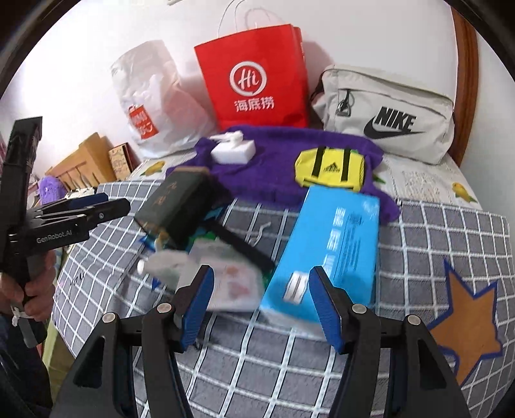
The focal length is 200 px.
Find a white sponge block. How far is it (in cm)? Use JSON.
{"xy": [233, 151], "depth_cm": 37.1}
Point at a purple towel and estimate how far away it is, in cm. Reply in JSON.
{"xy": [277, 167], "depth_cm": 35.6}
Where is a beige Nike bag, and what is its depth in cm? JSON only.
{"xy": [386, 119], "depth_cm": 30.3}
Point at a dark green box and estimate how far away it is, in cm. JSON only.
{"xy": [179, 204], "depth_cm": 25.0}
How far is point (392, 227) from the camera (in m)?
0.228
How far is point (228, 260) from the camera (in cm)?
21.9
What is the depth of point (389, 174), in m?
0.306
